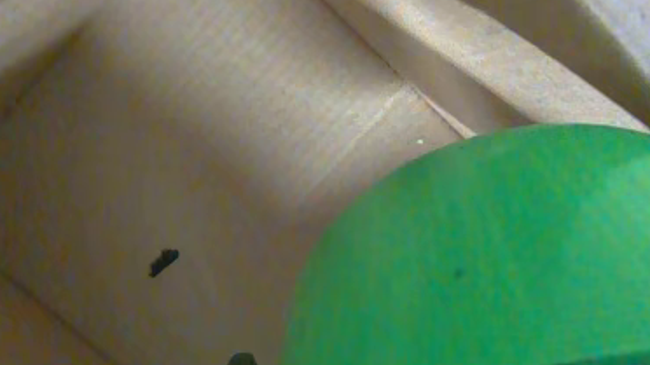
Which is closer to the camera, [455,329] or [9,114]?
[455,329]

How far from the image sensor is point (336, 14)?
0.173 meters

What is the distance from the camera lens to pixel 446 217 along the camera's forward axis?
0.244 ft

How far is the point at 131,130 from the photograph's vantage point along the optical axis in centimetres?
18.3

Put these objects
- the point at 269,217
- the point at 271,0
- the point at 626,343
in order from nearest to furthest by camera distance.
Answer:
the point at 626,343, the point at 271,0, the point at 269,217

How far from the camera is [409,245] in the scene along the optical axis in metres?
0.074

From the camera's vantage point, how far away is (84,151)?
0.185 metres

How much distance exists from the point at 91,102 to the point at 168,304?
0.249 ft

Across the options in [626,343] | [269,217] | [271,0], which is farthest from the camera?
[269,217]

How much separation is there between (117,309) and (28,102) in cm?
7.9

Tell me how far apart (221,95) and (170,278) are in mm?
68

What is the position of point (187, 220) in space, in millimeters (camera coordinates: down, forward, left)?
(13, 192, 47)

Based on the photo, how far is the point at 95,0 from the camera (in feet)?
0.545

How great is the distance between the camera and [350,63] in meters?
0.177

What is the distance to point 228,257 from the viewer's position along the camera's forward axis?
196 millimetres

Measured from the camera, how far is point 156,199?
19.0 centimetres

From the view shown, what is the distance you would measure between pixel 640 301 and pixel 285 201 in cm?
14.3

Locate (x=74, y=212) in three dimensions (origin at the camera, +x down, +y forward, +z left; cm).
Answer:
(1.0, 19.1, 8.7)

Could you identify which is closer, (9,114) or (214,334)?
(9,114)

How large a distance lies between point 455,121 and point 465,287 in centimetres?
12.2

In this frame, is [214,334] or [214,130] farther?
[214,334]

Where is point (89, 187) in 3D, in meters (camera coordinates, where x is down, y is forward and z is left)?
(0.002, 0.188, 0.080)

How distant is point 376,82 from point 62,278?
13.0cm
